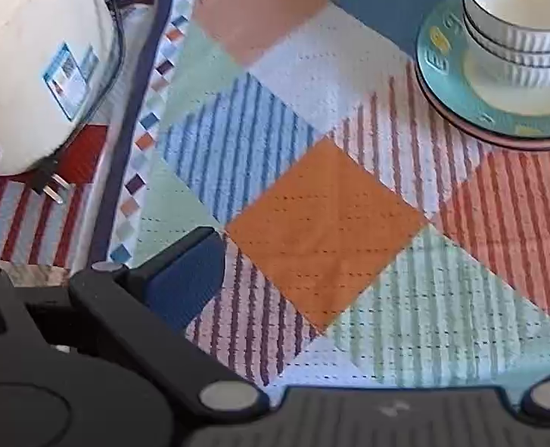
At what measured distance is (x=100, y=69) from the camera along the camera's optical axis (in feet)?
1.838

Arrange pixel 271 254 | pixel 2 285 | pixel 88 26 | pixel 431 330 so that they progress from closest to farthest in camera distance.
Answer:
pixel 2 285 → pixel 431 330 → pixel 271 254 → pixel 88 26

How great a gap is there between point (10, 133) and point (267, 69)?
260 millimetres

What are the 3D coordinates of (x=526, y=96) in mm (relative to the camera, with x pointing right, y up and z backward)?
(214, 105, -440)

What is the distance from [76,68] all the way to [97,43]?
51 mm

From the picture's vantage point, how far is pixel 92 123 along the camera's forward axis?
55.9cm

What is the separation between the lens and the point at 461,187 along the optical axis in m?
0.440

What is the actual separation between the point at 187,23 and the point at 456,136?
1.057 feet

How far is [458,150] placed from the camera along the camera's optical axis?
18.05 inches

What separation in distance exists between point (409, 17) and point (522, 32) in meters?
0.198

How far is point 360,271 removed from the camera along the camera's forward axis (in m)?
0.425

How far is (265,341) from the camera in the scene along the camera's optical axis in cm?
41.7

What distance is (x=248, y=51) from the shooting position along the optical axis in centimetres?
56.1

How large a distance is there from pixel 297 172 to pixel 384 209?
0.271 ft

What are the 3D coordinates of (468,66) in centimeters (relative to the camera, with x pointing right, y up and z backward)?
(17.1, 13.8, -47.0)

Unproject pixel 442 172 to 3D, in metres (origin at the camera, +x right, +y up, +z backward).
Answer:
(0.137, 0.041, -0.452)

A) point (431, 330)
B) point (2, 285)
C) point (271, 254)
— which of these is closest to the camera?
point (2, 285)

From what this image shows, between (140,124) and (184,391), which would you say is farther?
(140,124)

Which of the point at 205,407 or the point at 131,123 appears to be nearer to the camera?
the point at 205,407

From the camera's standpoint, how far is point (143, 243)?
1.564 ft

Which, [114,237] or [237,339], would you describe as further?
[114,237]

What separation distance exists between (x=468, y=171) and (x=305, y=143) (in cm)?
14.4

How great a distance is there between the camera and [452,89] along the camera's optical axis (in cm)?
45.4
